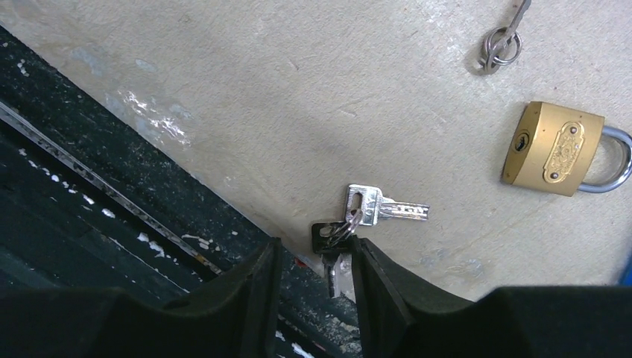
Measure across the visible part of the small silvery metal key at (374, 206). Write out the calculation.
Actual span ≈ 3.9 cm
Edges: (346, 203), (427, 214)
Apparent span = √((427 - 346)² + (214 - 203)²) = 82 px
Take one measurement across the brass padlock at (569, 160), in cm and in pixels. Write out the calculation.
Actual span ≈ 3.6 cm
Edges: (562, 194), (580, 111)
Apparent span = √((580 - 562)² + (194 - 111)²) = 85 px
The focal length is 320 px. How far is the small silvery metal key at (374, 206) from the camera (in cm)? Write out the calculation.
Distance from the camera = focal length · actual span / apparent span = 320 · 3.9 / 82 = 15.2 cm
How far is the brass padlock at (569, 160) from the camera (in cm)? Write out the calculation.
Distance from the camera = focal length · actual span / apparent span = 320 · 3.6 / 85 = 13.6 cm
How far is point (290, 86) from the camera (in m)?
0.132
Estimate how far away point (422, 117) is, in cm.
14.0
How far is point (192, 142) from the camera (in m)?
0.135
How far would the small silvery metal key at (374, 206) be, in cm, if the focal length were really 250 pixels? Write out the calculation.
Distance from the camera = focal length · actual span / apparent span = 250 · 3.9 / 82 = 11.9 cm
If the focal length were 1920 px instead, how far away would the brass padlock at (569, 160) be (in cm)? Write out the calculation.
Distance from the camera = focal length · actual span / apparent span = 1920 · 3.6 / 85 = 81.3 cm
